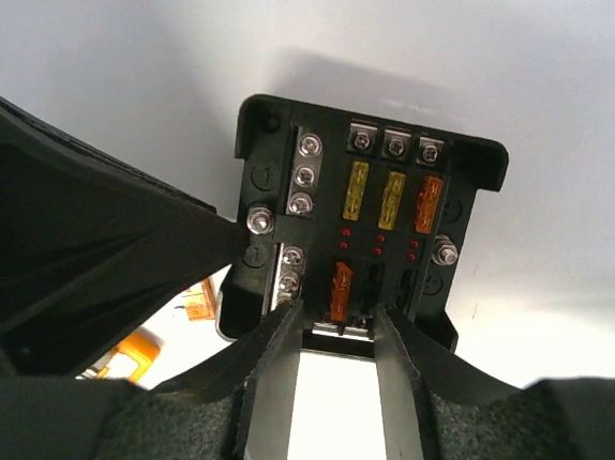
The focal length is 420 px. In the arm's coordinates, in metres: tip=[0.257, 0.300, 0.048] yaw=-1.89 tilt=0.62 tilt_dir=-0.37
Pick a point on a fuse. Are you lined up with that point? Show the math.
Fuse: pixel (396, 179)
Going straight down, the gripper lands at: (330, 304)
Gap right in the picture ≈ 0.022 m
Gap up in the picture ≈ 0.046 m
Picture right, in the arm's axes = (cos(yaw), sin(yaw)) = (cos(-1.89), sin(-1.89)) = (-0.314, -0.949)
Picture up, in the arm's axes = (-sin(yaw), cos(yaw)) = (0.949, -0.314)
Move = gap right × picture right + gap up × picture up = 0.022 × (-0.314, -0.949) + 0.046 × (0.949, -0.314) = (0.037, -0.035) m
Goal = tip + move = (0.257, 0.300) + (0.037, -0.035) = (0.294, 0.265) m
Length of the move = √(0.037² + (-0.035)²) = 0.051 m
Lined up (within 0.02 m)? 0.051 ≥ 0.02, so no
